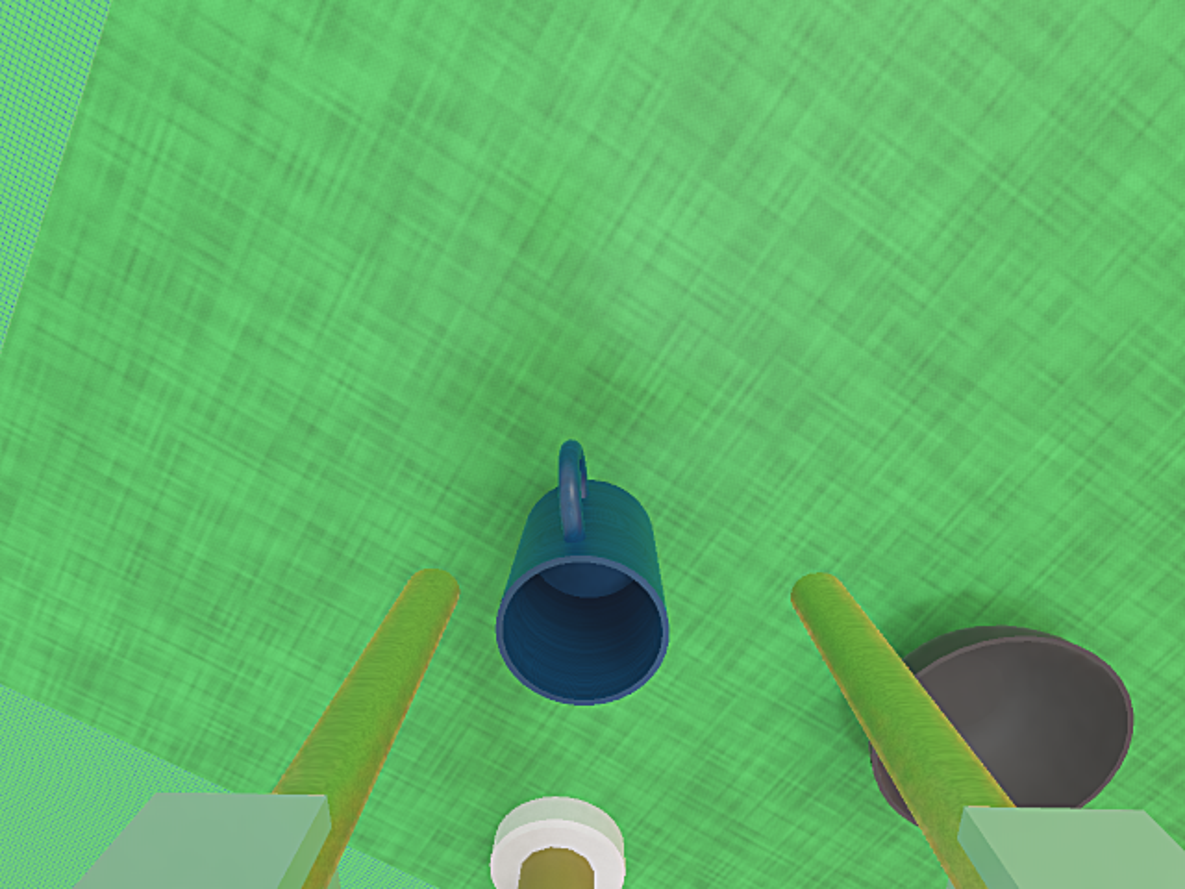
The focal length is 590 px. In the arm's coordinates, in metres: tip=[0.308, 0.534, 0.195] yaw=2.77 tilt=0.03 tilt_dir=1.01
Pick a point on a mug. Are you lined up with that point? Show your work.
Mug: at (584, 606)
Spot straight below the gripper: (615, 414)
Offset right in the image ≈ -0.016 m
Offset up in the image ≈ -0.109 m
Image right, in the arm's axes = (cos(yaw), sin(yaw)) = (cos(2.77), sin(2.77)) = (-0.932, 0.363)
Image up, in the arm's axes = (-sin(yaw), cos(yaw)) = (-0.363, -0.932)
Move = offset right × image right + offset up × image up = -0.016 × (-0.932, 0.363) + (-0.109) × (-0.363, -0.932) = (0.054, 0.096) m
Goal = tip + move = (0.308, 0.534) + (0.054, 0.096) = (0.362, 0.630) m
Distance to move = √(0.054² + 0.096²) = 0.110 m
Lined up (within 0.02 m)? 0.110 ≥ 0.02, so no
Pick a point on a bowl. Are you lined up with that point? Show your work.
Bowl: at (1024, 713)
Spot straight below the gripper: (615, 414)
Offset right in the image ≈ 0.251 m
Offset up in the image ≈ -0.182 m
Image right, in the arm's axes = (cos(yaw), sin(yaw)) = (cos(2.77), sin(2.77)) = (-0.932, 0.363)
Image up, in the arm's axes = (-sin(yaw), cos(yaw)) = (-0.363, -0.932)
Move = offset right × image right + offset up × image up = 0.251 × (-0.932, 0.363) + (-0.182) × (-0.363, -0.932) = (-0.168, 0.261) m
Goal = tip + move = (0.308, 0.534) + (-0.168, 0.261) = (0.140, 0.795) m
Distance to move = √((-0.168)² + 0.261²) = 0.310 m
Lined up (within 0.02 m)? 0.310 ≥ 0.02, so no
